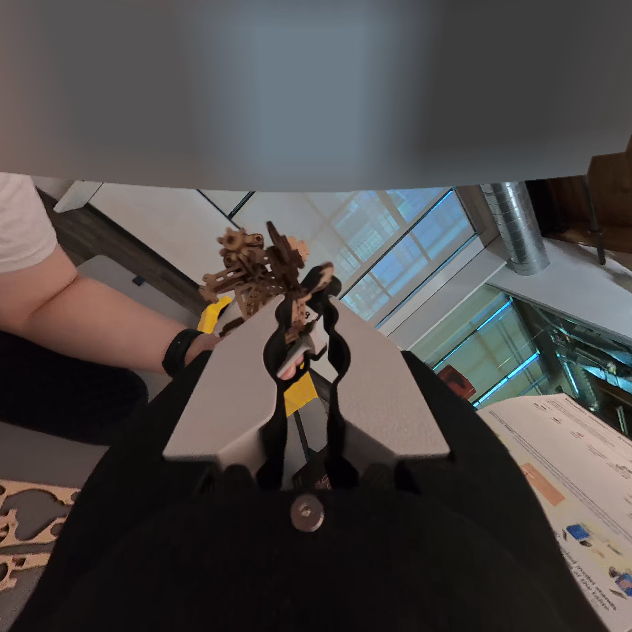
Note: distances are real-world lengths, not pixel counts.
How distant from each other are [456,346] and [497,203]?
2.355 meters

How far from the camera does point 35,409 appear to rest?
0.929 ft

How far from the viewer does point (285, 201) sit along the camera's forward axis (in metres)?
2.846

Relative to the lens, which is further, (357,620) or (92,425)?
(92,425)

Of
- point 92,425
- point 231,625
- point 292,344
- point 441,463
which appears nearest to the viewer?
point 231,625

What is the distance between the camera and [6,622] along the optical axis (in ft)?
0.615

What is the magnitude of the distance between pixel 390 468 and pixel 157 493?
50 millimetres

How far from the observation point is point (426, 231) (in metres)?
3.410

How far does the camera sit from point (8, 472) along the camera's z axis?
24.3cm

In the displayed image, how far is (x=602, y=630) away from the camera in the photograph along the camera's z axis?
0.041 meters

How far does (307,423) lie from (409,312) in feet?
10.761

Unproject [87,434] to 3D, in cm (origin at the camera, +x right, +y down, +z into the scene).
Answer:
(-25.7, 13.2, 30.8)

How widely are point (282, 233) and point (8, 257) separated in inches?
109.79

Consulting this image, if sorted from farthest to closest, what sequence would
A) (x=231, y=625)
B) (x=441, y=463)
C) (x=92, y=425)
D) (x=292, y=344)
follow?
(x=92, y=425)
(x=292, y=344)
(x=441, y=463)
(x=231, y=625)

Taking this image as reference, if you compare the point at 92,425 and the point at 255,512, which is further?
the point at 92,425

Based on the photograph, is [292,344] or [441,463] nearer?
[441,463]

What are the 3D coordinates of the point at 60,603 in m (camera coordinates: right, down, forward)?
(-0.040, 0.044, 0.042)

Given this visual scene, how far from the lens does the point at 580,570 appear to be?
1.106ft

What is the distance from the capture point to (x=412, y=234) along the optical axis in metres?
3.384

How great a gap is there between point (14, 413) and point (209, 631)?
1.219ft

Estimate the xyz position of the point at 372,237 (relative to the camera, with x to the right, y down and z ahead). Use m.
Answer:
(0.661, -0.937, 3.267)

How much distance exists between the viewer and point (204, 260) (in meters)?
2.818

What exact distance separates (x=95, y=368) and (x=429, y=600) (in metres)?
0.452
